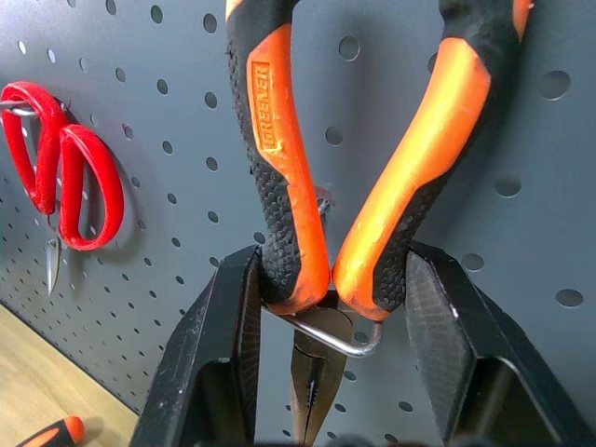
Judge whether the small pliers at (278, 168) lies more than 0.03 metres away from the camera. Yes or no? yes
I need to know: is the point at (237, 342) nearer the camera than the silver hook at (339, 341) is? Yes or no? yes
The point at (499, 324) is how far from the camera? Report lengths in metres. Depth: 0.066 metres.
Estimate how far from the lens the point at (294, 401) is. Report lengths in metres. Depth: 0.106 metres.
How far does the point at (568, 104) sit from the small pliers at (278, 168)? Report lengths in metres. Somewhere around 0.074 metres.
distance camera the point at (378, 308)
Report lengths in metres. 0.087 metres, roughly.
